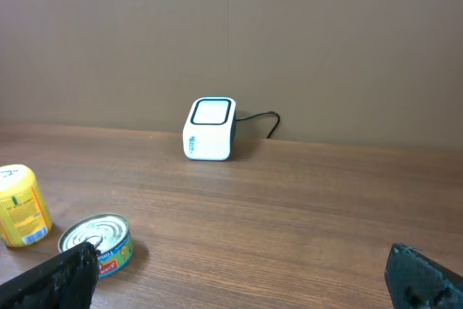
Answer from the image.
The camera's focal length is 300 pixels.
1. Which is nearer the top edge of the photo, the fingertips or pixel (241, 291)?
the fingertips
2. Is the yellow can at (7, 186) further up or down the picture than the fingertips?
up
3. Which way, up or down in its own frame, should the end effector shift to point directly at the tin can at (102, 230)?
down
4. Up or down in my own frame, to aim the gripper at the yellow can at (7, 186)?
down
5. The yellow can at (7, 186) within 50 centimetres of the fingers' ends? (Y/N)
Y
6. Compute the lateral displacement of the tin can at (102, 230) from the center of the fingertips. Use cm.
16.1 centimetres to the left
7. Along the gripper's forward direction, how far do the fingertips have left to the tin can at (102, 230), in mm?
197 millimetres
